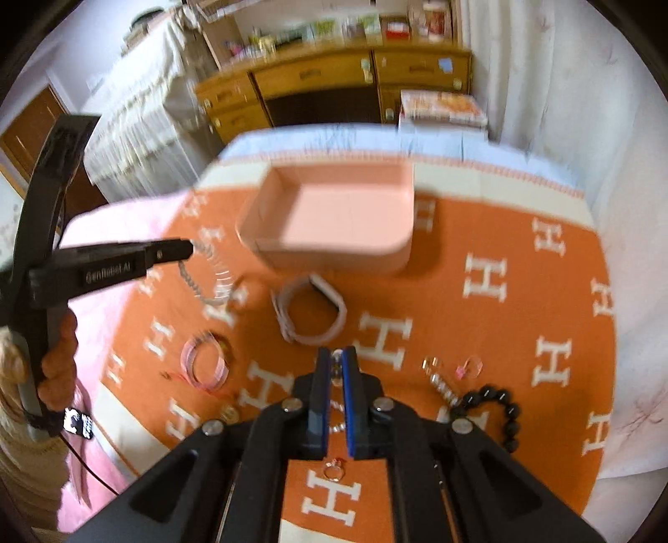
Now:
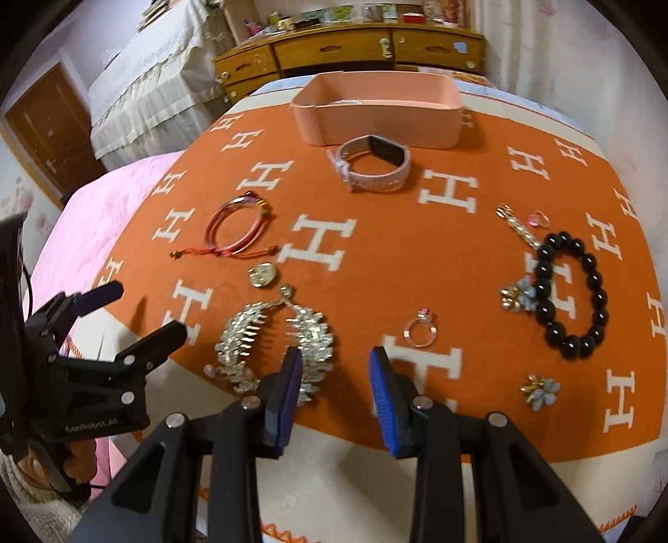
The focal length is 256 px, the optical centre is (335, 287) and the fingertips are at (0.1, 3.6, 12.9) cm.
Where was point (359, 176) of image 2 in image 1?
[295, 335]
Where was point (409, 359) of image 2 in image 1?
[324, 486]
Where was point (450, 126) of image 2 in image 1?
[394, 260]
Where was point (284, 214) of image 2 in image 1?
[241, 358]
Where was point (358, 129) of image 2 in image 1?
[303, 261]
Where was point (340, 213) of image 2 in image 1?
[282, 365]
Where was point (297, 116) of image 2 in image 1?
[244, 246]
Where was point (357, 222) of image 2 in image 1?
[294, 378]
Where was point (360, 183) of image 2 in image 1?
[297, 339]
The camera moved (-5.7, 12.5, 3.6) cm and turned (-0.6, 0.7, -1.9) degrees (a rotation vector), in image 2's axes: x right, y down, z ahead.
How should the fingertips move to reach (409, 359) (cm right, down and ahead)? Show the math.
Match in image 1: (324, 486)
Lens distortion: too large to triangulate
Depth ≈ 13.3 cm
Right of the camera ≈ 4.1 cm
Down from the camera ≈ 4.0 cm
From the fingertips = (right, down, depth) - fingertips = (4.1, 4.0, 13.3) - (0.1, 3.6, 12.9) = (4.0, 0.4, 0.4) cm
Between the fingers? maybe
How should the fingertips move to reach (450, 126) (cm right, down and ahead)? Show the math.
Match in image 1: (394, 260)
Lens distortion: too large to triangulate
Depth ≈ 18.5 cm
Right of the camera ≈ 10.7 cm
Down from the camera ≈ -15.0 cm
From the fingertips = (right, down, depth) - fingertips = (10.7, -15.0, 18.5) - (0.1, 3.6, 12.9) = (10.6, -18.6, 5.6) cm
Between the fingers? no
